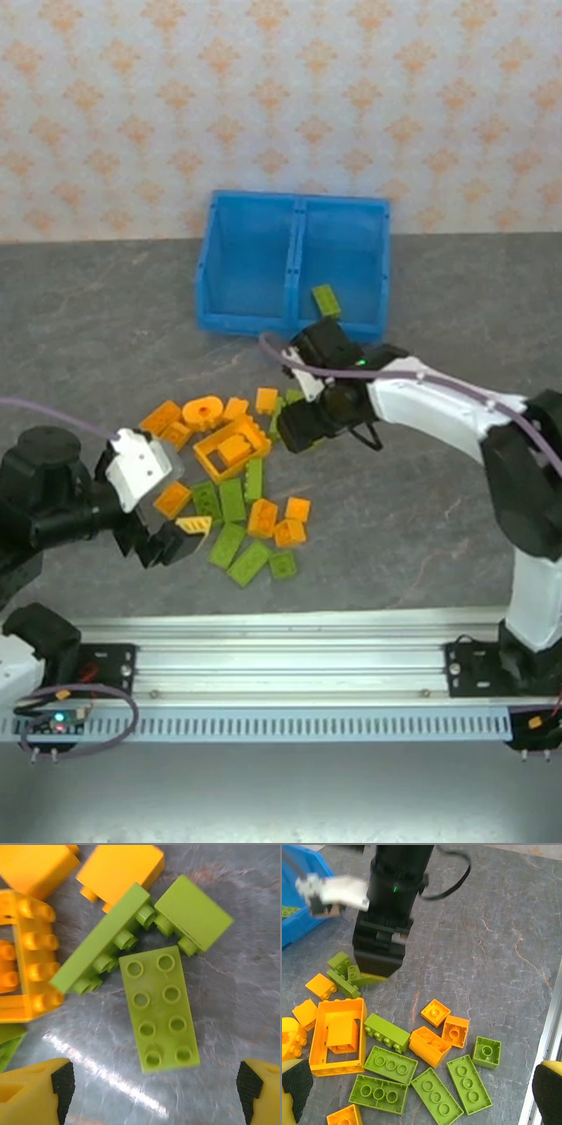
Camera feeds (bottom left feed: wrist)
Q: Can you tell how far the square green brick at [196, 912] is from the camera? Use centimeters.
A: The depth is 10.1 centimeters.
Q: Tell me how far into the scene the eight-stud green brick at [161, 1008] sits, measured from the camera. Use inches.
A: Approximately 4.6 inches.
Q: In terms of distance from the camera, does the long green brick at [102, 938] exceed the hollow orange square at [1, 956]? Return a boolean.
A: false
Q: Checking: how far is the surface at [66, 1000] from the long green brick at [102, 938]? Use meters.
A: Around 0.058 meters, point to point.
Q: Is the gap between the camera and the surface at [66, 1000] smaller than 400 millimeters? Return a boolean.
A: true
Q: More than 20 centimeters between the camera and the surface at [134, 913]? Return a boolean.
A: false
